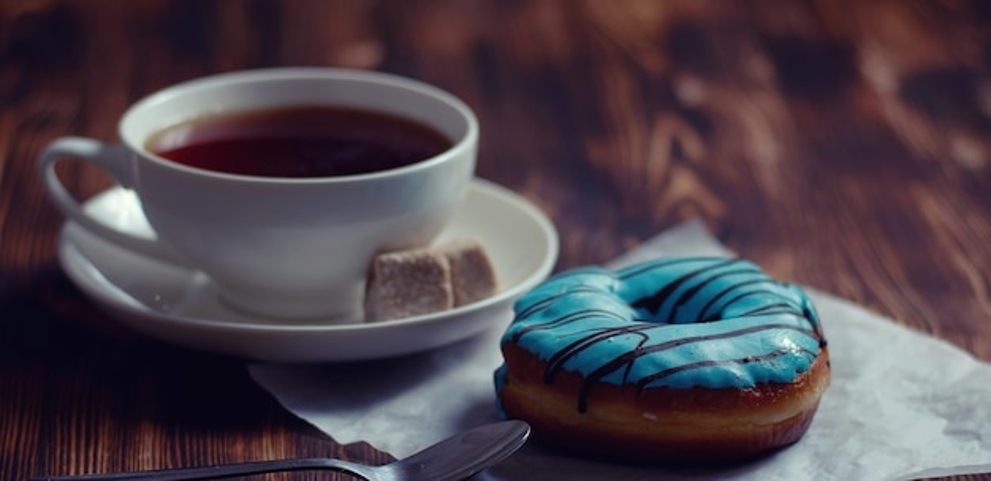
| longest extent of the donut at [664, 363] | 0.084 metres |
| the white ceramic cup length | 0.117 metres |
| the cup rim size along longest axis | 0.109 metres |
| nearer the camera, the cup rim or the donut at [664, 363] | The donut |
